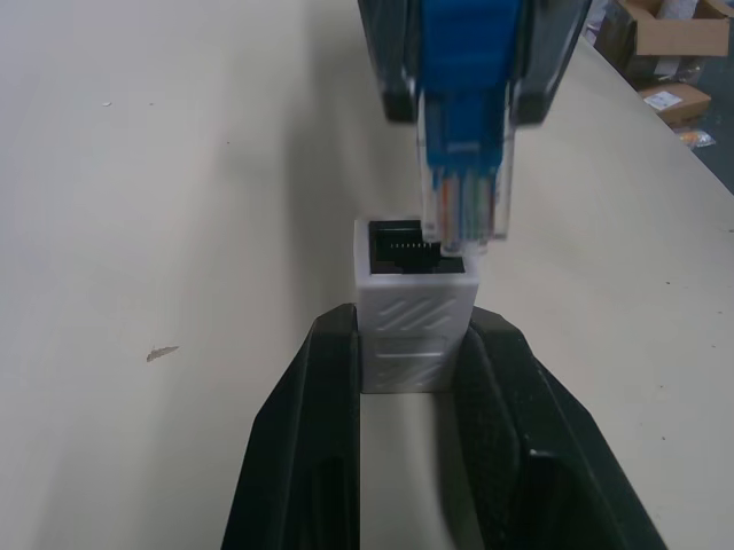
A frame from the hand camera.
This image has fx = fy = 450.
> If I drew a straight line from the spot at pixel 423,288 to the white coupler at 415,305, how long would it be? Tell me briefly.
Estimated: 0.004 m.
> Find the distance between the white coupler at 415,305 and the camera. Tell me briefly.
0.076 m from the camera.
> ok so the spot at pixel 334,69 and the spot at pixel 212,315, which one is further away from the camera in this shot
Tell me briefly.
My answer is the spot at pixel 334,69.
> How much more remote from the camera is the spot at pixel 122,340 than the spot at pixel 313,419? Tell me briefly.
The spot at pixel 122,340 sits 0.042 m further back.
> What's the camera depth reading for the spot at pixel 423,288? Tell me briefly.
Close to 0.074 m.
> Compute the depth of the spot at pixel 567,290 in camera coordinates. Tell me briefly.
Estimated at 0.113 m.
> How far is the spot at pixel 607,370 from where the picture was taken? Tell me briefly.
0.098 m or so.
